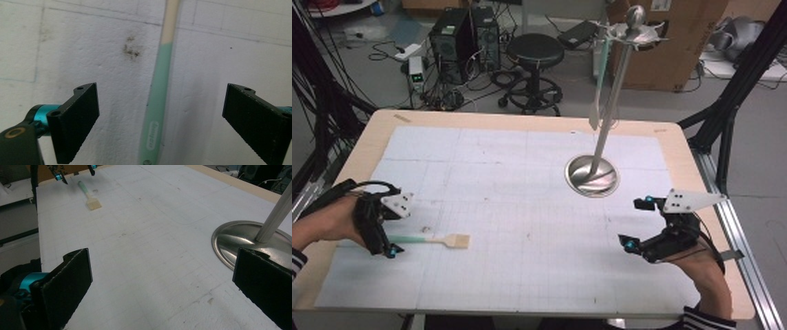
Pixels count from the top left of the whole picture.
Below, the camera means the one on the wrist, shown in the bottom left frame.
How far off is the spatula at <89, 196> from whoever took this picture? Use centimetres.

It's roughly 44.1 centimetres from the lens.

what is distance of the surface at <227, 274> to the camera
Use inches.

About 9.1 inches from the camera.

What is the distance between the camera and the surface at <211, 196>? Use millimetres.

388 millimetres.

